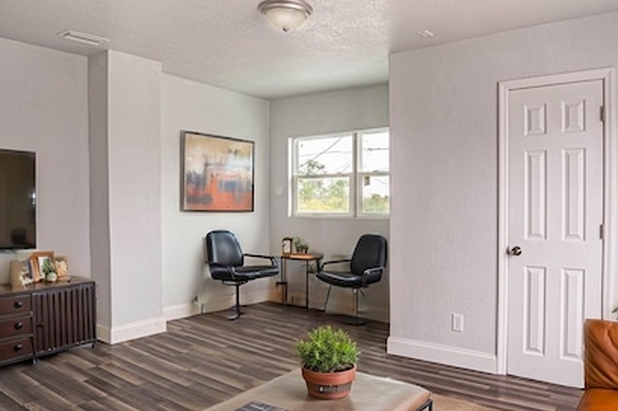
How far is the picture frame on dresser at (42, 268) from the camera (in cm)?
419.5
